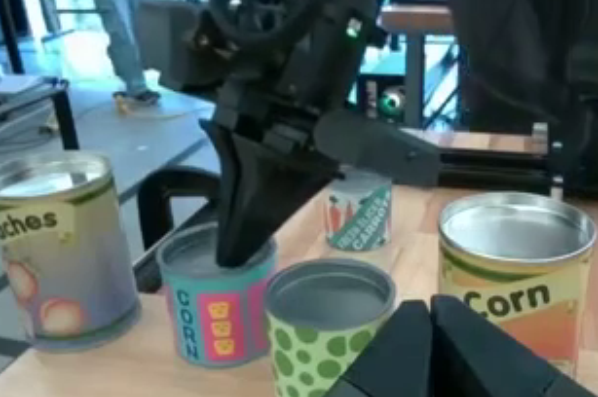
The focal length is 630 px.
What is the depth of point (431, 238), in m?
0.577
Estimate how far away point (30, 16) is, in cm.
398.8
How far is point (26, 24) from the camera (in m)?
3.911
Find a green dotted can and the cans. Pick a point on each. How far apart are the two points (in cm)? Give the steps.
Green dotted can: at (330, 341), depth ≈ 28.2 cm
Cans: at (503, 290), depth ≈ 25.7 cm
Difference in the image plane ≈ 7.6 cm
Depth difference = 28.2 - 25.7 = 2.5 cm
Distance = sqrt(difference in the image plane^2 + depth difference^2) = sqrt(7.6^2 + 2.5^2) = 8.0 cm
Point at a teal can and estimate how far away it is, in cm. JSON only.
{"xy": [205, 320], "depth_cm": 33.1}
